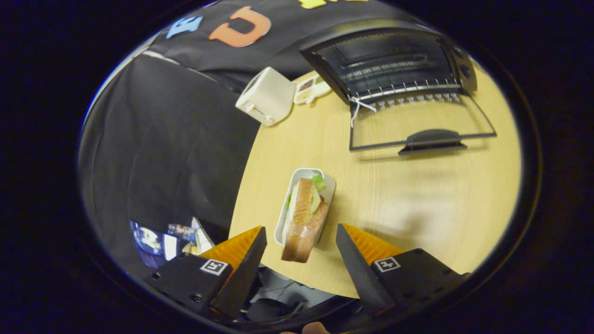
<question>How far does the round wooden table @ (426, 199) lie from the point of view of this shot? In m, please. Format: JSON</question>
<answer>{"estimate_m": 0.157}</answer>
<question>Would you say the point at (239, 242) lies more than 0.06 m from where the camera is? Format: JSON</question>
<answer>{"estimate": true}</answer>
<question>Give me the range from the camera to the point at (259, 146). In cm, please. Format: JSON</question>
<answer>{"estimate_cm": 54.6}</answer>
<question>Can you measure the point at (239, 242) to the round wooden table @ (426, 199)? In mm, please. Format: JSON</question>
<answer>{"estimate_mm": 244}</answer>
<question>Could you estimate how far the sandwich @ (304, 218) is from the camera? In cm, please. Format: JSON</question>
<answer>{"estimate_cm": 13.9}</answer>
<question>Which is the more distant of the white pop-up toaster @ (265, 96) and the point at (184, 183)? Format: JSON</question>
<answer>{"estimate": "point at (184, 183)"}</answer>
